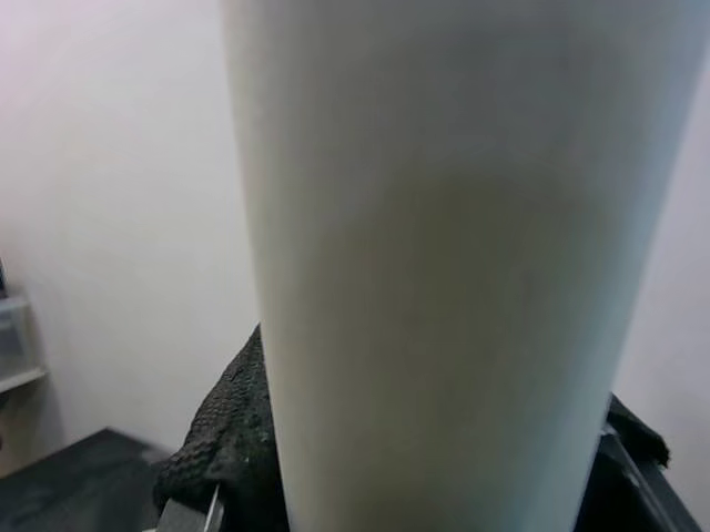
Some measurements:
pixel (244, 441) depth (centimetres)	6
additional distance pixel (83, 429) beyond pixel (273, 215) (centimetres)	70
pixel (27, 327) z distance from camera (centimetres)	79
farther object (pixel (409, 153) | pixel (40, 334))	pixel (40, 334)
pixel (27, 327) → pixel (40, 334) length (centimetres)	4
